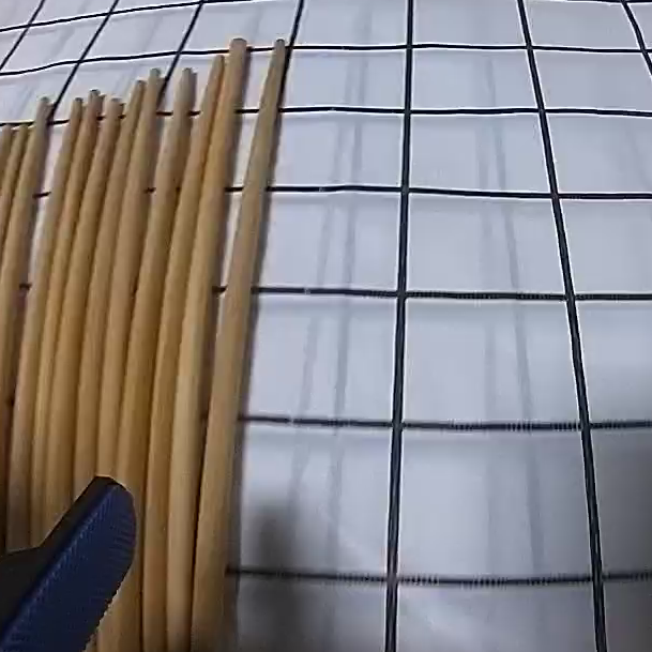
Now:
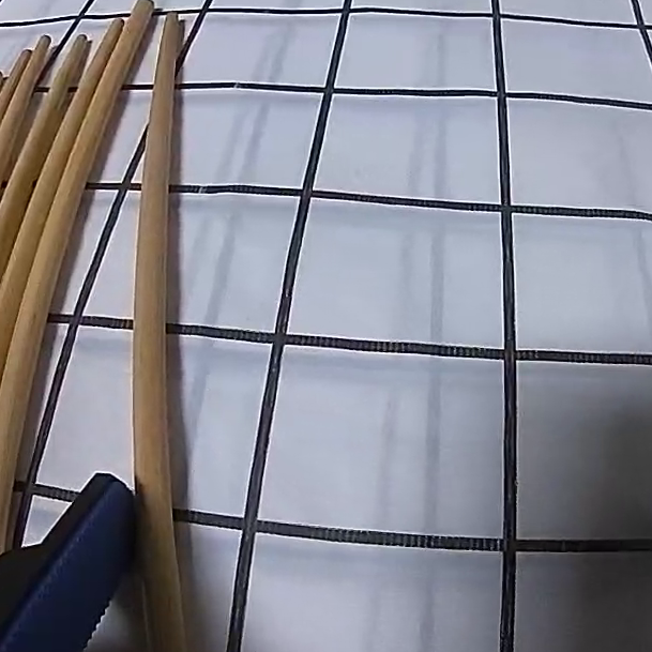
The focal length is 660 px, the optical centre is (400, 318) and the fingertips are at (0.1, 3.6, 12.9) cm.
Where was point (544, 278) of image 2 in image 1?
[588, 243]
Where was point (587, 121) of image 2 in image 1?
[607, 127]
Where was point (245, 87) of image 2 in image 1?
[338, 110]
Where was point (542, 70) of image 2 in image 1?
[569, 90]
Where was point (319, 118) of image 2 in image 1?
[404, 133]
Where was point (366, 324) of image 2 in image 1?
[463, 281]
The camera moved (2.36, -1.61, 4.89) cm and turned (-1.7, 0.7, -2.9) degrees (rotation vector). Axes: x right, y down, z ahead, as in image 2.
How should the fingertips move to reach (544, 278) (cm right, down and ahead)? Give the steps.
In image 1: (588, 243)
Lens distortion: small
Corrected for the turn = (588, 243) rotated by (1.7, -0.7, 2.9) degrees = (584, 233)
Parallax in y = 233 - 278 = -45 px
Pixels from centre = 233 - 318 = -85 px
Depth = (focal length * move down - pixels from centre * move ahead) / parallax = (660 * (-1.61) - (-85) * 4.89) / (-45) = (-1062.6 - (-415.65)) / (-45) = -646.95 / (-45) = 14.4 cm
Right of the camera = (x - centre x) * depth / focal length = (544 - 400) * 14.4 / 660 = 3.1 cm
Down from the camera = (y - centre y) * depth / focal length = (278 - 318) * 14.4 / 660 = -0.9 cm
From the fingertips = (right, down, depth) - fingertips = (3.1, -0.9, 14.4) - (0.1, 3.6, 12.9) = (3.0, -4.5, 1.5) cm
Between the fingers? no
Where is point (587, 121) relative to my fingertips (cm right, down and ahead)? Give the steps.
In image 1: (607, 127)
Lens distortion: too large to triangulate
Depth by eye: about 16.7 cm
Right of the camera: about 5.0 cm
Down from the camera: about -5.3 cm
From the fingertips = (right, down, depth) - fingertips = (5.0, -5.3, 16.7) - (0.1, 3.6, 12.9) = (4.9, -8.9, 3.8) cm
Between the fingers? no
